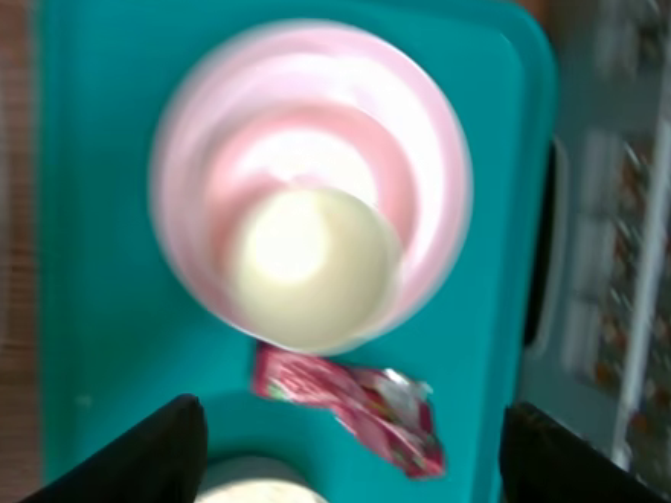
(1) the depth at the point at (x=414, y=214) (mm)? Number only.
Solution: 302
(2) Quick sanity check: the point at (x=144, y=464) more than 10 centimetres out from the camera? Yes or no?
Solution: no
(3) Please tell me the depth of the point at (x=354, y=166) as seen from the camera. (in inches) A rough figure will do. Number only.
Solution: 12
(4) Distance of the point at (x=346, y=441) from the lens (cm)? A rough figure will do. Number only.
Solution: 35
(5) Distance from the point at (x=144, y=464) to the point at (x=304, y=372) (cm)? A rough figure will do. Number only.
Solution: 24
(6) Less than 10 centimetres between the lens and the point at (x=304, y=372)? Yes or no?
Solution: no
